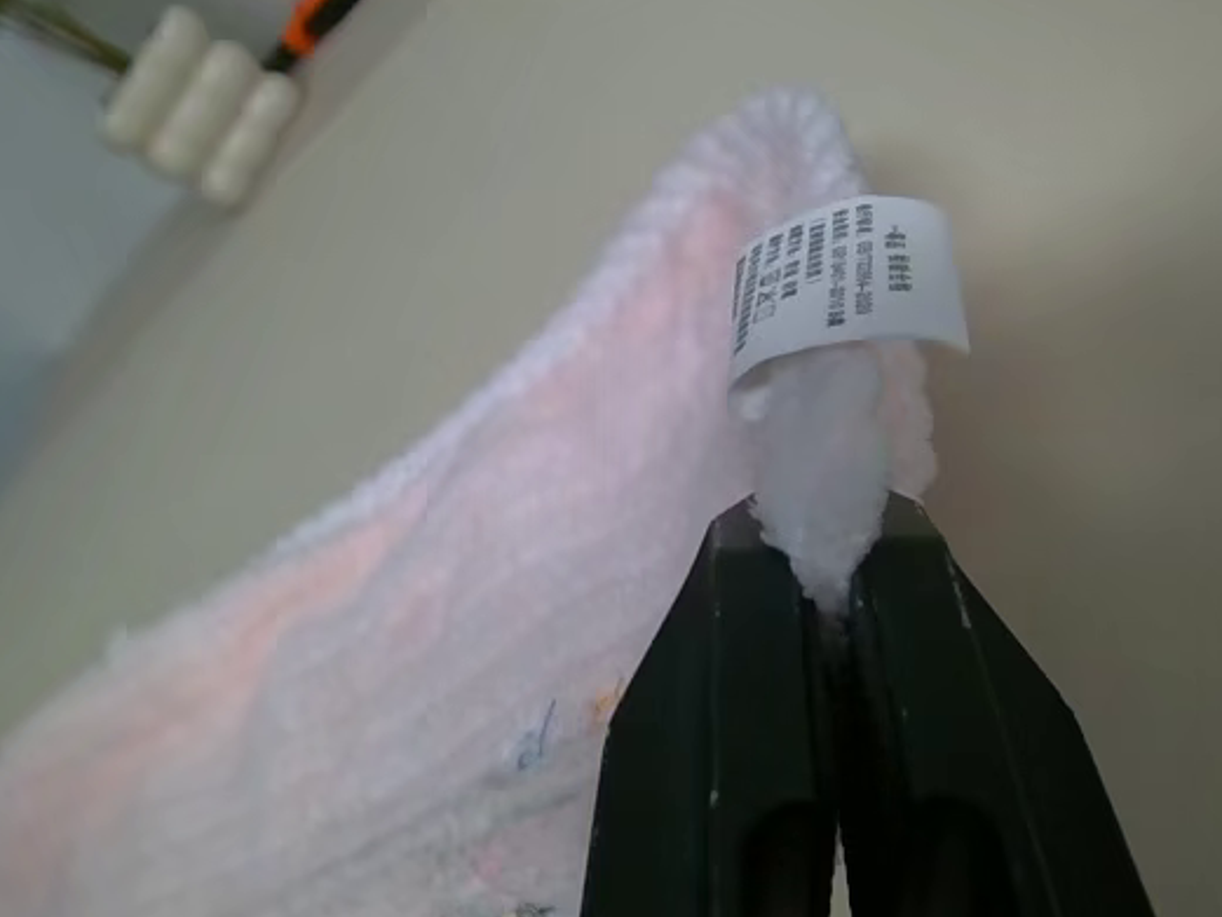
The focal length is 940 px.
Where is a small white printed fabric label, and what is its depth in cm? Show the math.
Pixel: (850, 287)
Endpoints: (731, 298), (956, 267)
Size in the image = sqrt((956 - 731)**2 + (298 - 267)**2) = 227 px
True size ~ 2.4 cm
Depth = focal length * true size / size in the image = 940 * 2.4 / 227 = 9.9 cm
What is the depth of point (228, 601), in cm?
22.0
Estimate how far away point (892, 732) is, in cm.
6.2
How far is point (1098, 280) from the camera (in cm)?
13.3
